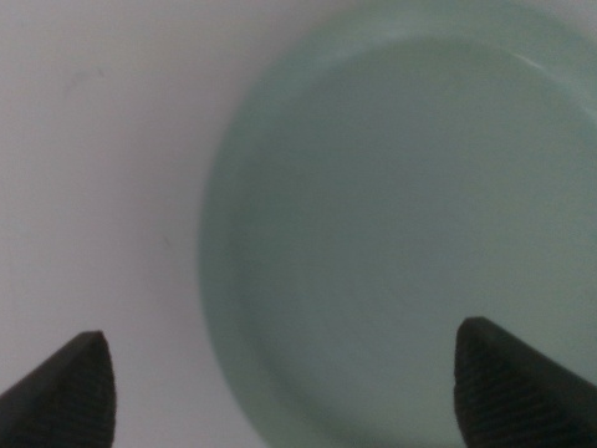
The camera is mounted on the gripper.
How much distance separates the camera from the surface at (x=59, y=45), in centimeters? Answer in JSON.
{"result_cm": 19.9}
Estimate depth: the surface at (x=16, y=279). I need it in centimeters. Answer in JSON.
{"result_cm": 19.6}
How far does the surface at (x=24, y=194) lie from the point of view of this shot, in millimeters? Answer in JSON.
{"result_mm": 196}
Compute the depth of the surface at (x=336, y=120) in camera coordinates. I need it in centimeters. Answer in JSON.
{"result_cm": 21.0}
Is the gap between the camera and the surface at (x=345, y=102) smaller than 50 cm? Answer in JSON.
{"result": true}
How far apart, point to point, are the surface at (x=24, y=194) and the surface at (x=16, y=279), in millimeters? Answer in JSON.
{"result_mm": 30}
